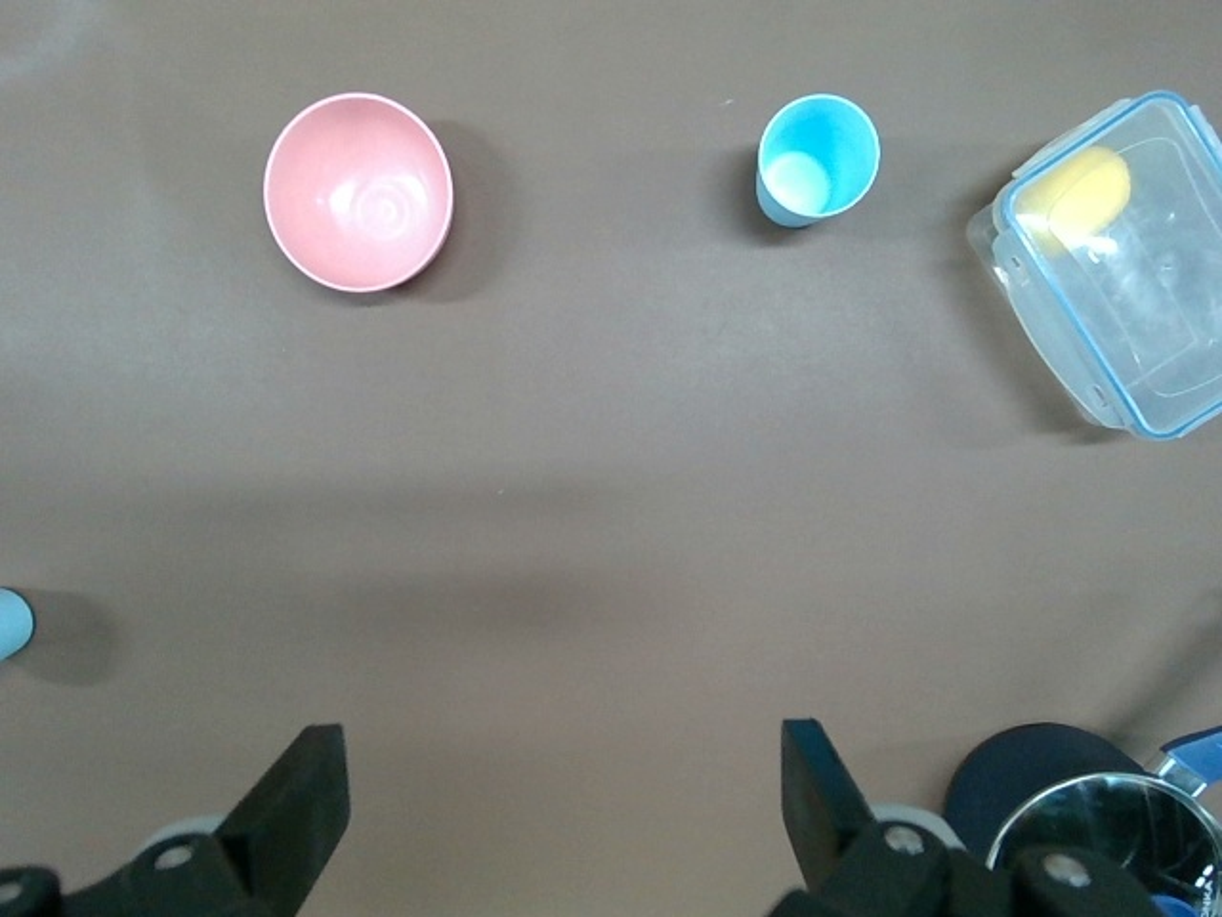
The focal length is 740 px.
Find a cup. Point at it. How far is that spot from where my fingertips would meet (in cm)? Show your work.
Where the fingertips would meet: at (567, 730), depth ≈ 16.4 cm
Cup: at (821, 151), depth ≈ 54.0 cm
Forward = object depth - fingertip depth = 54.0 - 16.4 = 37.6 cm
Right of the fingertips ≈ 16.2 cm
Down from the fingertips ≈ -28.7 cm
Straight-line distance = √(forward² + right² + down²) = √(37.6² + 16.2² + (-28.7)²) = 50.0 cm
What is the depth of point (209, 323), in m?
0.587
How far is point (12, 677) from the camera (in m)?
0.626
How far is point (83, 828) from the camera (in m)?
0.637
